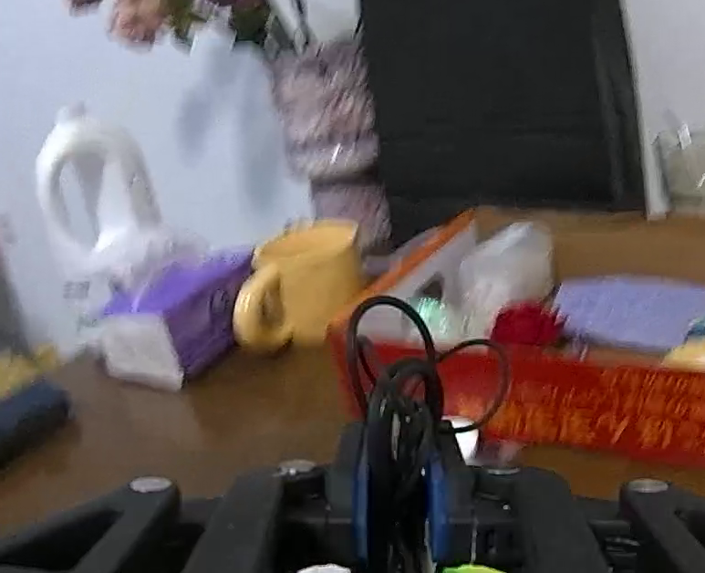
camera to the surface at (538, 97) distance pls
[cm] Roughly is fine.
58 cm
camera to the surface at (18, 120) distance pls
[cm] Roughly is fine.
142 cm
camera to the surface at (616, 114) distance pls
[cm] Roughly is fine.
56 cm
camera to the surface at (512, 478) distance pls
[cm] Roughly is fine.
10 cm
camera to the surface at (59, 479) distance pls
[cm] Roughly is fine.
47 cm
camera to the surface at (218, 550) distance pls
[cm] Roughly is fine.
7 cm
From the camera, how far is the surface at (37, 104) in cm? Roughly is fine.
134 cm
